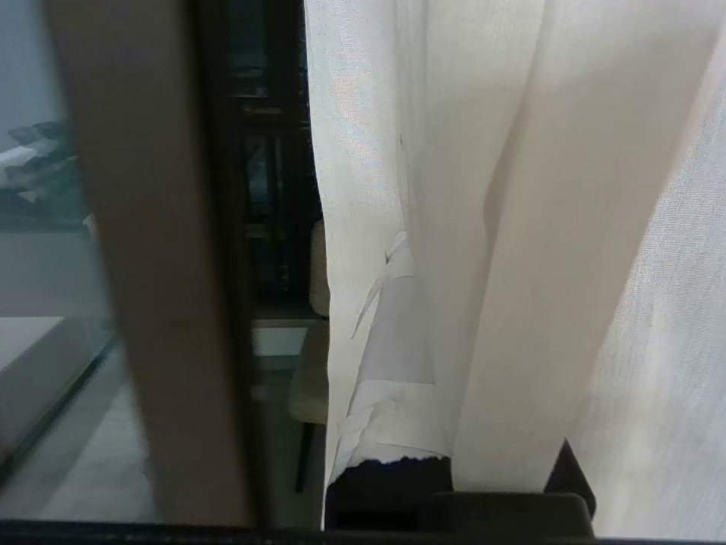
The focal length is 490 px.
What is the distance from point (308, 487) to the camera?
1648 mm

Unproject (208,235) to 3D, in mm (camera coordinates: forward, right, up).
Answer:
(336, -103, 25)

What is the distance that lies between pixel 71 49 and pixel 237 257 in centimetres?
15.5

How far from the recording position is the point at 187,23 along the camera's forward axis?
285 millimetres

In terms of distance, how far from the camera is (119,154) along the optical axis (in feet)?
1.025

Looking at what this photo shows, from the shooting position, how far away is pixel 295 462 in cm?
172.8

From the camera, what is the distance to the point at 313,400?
1.576 metres

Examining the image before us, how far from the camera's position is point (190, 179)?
1.044 ft

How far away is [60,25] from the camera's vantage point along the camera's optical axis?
28.5cm

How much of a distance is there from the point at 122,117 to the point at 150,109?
0.018m

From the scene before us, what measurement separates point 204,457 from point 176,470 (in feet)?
0.094

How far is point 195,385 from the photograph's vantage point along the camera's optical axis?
1.272ft

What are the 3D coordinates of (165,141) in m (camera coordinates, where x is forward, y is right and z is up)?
(0.309, -0.121, 0.081)
